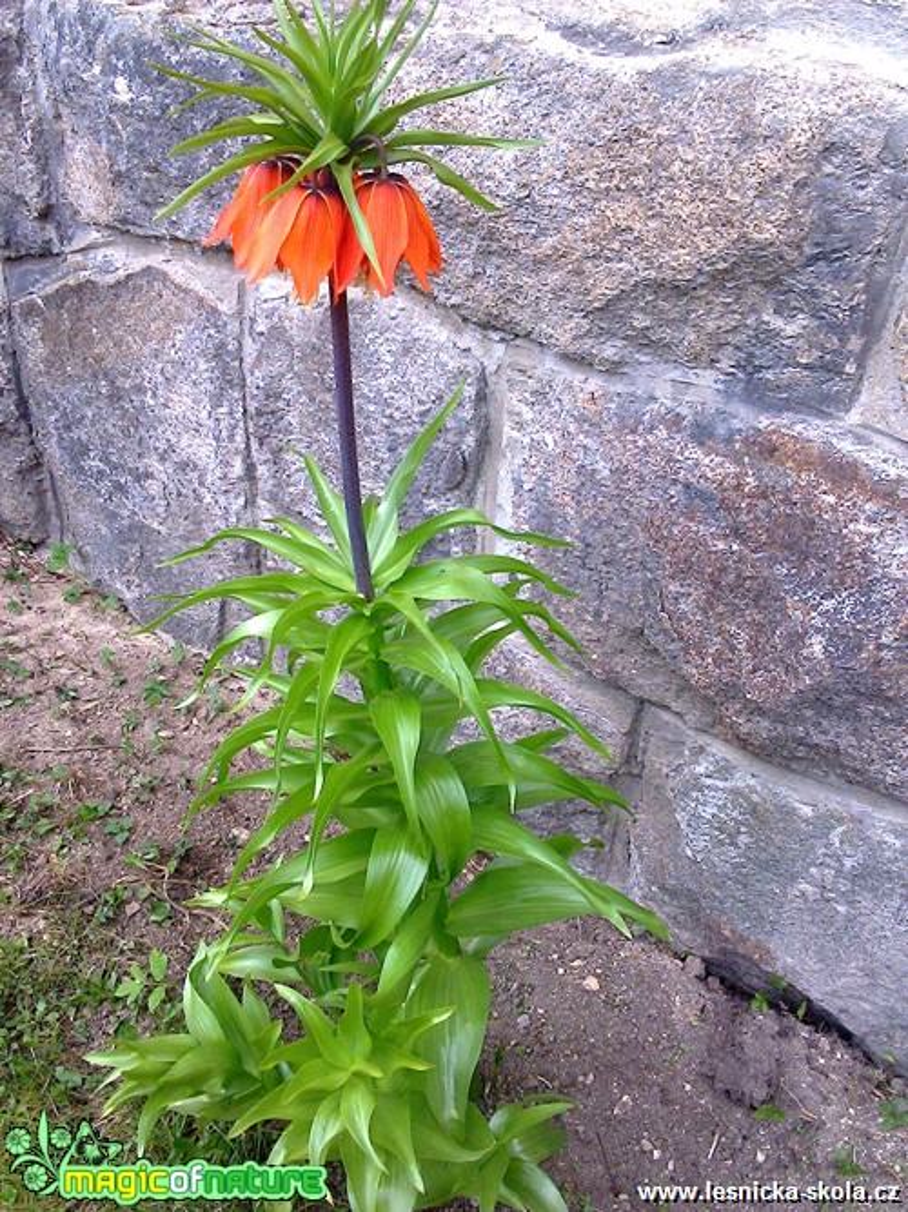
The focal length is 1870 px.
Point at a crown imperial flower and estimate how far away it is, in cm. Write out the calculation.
Location: (389, 237)
Edges: (384, 295), (396, 173)
Size in pixels = sqrt((396 - 384)^2 + (295 - 173)^2) = 123 px
True size: about 5.2 cm
Distance = focal length * true size / size in pixels = 1870 * 5.2 / 123 = 79.1 cm
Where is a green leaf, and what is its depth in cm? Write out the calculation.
Location: (538, 904)
Edges: (453, 902), (654, 914)
Size in pixels = sqrt((654 - 453)^2 + (914 - 902)^2) = 201 px
True size: about 10.9 cm
Distance = focal length * true size / size in pixels = 1870 * 10.9 / 201 = 101.4 cm
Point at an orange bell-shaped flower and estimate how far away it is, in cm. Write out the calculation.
Location: (300, 237)
Edges: (253, 284), (329, 175)
Size in pixels = sqrt((329 - 253)^2 + (284 - 175)^2) = 133 px
True size: about 5.6 cm
Distance = focal length * true size / size in pixels = 1870 * 5.6 / 133 = 78.7 cm
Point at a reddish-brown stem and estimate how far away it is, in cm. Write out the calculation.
Location: (347, 444)
Edges: (333, 284), (369, 600)
Size in pixels = sqrt((369 - 333)^2 + (600 - 284)^2) = 318 px
True size: about 15.1 cm
Distance = focal length * true size / size in pixels = 1870 * 15.1 / 318 = 88.8 cm
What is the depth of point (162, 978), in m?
1.231
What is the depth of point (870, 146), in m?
0.935
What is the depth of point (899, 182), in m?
0.935
